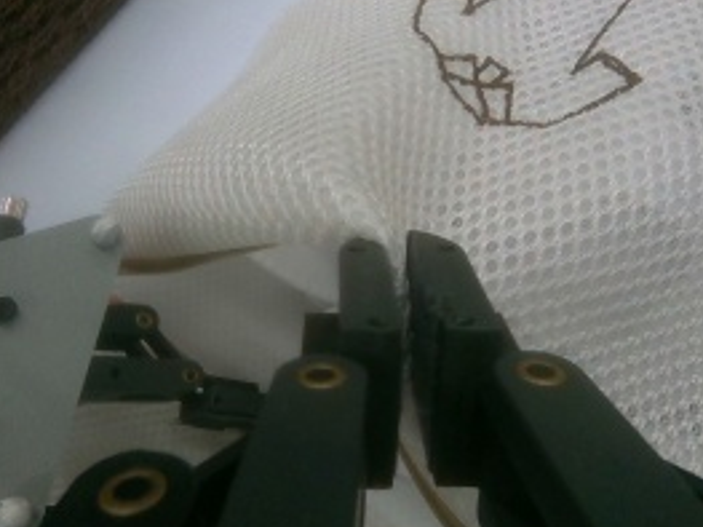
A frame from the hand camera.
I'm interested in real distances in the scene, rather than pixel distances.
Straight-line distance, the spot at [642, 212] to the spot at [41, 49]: 0.28 metres.
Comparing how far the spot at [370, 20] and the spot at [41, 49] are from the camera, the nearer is the spot at [370, 20].
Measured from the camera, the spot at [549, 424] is 0.06 metres away.
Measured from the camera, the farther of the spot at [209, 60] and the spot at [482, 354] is the spot at [209, 60].
